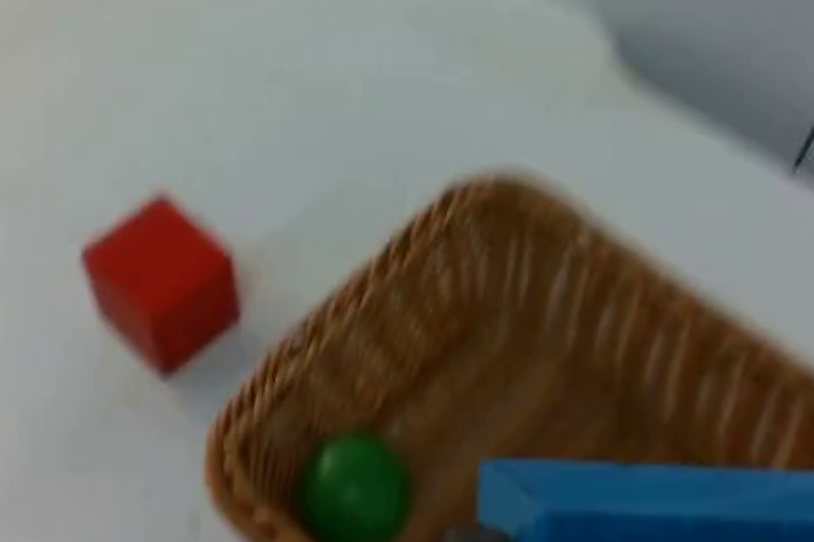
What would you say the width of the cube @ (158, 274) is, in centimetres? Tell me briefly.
Probably around 6.1 cm.
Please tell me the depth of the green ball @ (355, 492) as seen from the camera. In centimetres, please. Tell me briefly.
Maybe 39.3 cm.
